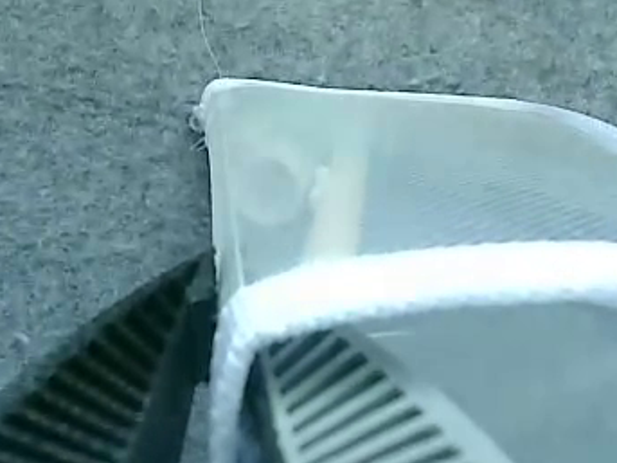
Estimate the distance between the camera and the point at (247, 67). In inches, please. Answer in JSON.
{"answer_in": 11.6}
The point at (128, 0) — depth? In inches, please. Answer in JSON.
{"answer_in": 11.7}
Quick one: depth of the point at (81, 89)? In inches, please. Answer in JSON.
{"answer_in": 11.5}
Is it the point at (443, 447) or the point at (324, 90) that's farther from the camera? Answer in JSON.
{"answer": "point at (324, 90)"}
